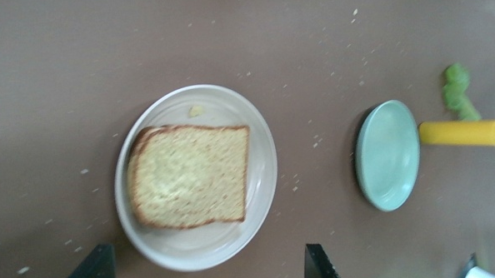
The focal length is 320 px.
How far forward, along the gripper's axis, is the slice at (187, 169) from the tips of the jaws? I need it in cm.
Approximately 18.0 cm.
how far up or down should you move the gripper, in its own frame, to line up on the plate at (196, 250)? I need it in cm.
Down: 9.0 cm.
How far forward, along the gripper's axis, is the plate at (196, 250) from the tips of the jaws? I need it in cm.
Approximately 18.9 cm.
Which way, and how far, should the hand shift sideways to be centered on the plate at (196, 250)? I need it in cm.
Left: 2.9 cm.
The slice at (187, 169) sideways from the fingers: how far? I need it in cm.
Left: 3.7 cm.
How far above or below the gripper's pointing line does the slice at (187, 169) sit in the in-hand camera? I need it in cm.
Up: 0.4 cm.
